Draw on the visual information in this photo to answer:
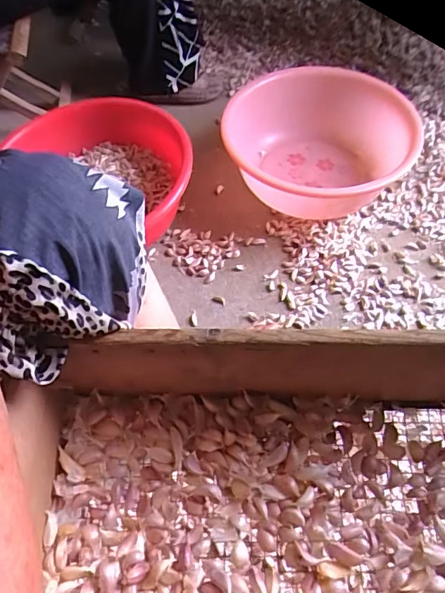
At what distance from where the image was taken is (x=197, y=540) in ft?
1.086

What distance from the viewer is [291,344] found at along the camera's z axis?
29.5cm

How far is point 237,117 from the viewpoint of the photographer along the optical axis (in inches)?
36.70

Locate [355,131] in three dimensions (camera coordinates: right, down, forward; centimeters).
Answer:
(27.3, -33.9, 94.7)

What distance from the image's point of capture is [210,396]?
1.211 ft

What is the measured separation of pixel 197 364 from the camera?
31.9cm

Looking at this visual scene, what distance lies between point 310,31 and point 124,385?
1185 mm

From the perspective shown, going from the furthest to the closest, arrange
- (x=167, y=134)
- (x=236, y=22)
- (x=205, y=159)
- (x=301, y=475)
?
(x=236, y=22) > (x=205, y=159) > (x=167, y=134) > (x=301, y=475)

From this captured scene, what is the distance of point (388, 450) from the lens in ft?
1.173

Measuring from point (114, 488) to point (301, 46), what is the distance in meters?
1.163

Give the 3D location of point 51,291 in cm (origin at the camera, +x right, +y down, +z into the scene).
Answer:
(-9.8, -0.3, 26.3)

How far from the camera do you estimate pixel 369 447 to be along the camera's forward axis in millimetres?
350

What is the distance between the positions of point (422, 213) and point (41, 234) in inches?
31.92

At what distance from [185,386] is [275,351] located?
0.092 metres

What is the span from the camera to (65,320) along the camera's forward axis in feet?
0.896

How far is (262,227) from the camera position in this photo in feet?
2.983

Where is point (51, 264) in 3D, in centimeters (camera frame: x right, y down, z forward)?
(-9.9, -1.8, 26.6)

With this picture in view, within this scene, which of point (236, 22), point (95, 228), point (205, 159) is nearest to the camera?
point (95, 228)

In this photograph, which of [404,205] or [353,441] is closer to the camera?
[353,441]

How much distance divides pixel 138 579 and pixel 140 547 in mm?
20

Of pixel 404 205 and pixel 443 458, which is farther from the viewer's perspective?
pixel 404 205

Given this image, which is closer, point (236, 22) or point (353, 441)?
point (353, 441)

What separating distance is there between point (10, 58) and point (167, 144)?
0.339m
